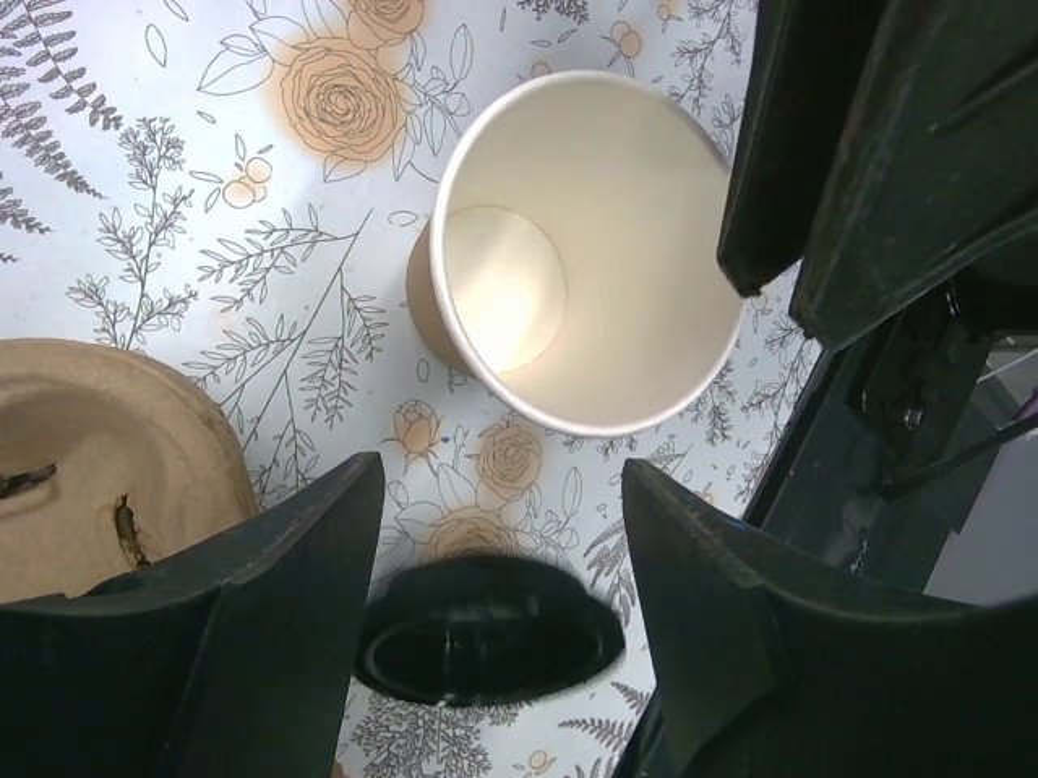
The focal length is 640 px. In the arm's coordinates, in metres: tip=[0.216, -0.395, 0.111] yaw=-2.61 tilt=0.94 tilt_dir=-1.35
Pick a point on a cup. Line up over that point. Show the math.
Cup: at (568, 284)
Going straight down, the gripper lands at: (408, 444)
Offset right in the image ≈ 0.056 m
Offset up in the image ≈ 0.060 m
Image right, in the arm's axes = (cos(yaw), sin(yaw)) = (cos(-2.61), sin(-2.61)) = (-0.862, -0.507)
Image up, in the arm's axes = (-sin(yaw), cos(yaw)) = (0.507, -0.862)
Move = offset right × image right + offset up × image up = 0.056 × (-0.862, -0.507) + 0.060 × (0.507, -0.862) = (-0.018, -0.080) m
New position = tip + move = (0.216, -0.395) + (-0.018, -0.080) = (0.198, -0.475) m
Distance to move = √((-0.018)² + (-0.080)²) = 0.082 m
Already lined up (within 0.02 m)? 0.082 ≥ 0.02, so no
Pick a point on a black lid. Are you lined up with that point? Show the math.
Black lid: at (471, 631)
Going straight down, the gripper lands at: (408, 444)
Offset right in the image ≈ 0.019 m
Offset up in the image ≈ -0.066 m
Image right, in the arm's axes = (cos(yaw), sin(yaw)) = (cos(-2.61), sin(-2.61)) = (-0.862, -0.507)
Image up, in the arm's axes = (-sin(yaw), cos(yaw)) = (0.507, -0.862)
Move = offset right × image right + offset up × image up = 0.019 × (-0.862, -0.507) + (-0.066) × (0.507, -0.862) = (-0.050, 0.047) m
New position = tip + move = (0.216, -0.395) + (-0.050, 0.047) = (0.166, -0.348) m
Distance to move = √((-0.050)² + 0.047²) = 0.069 m
Lined up (within 0.02 m)? 0.069 ≥ 0.02, so no
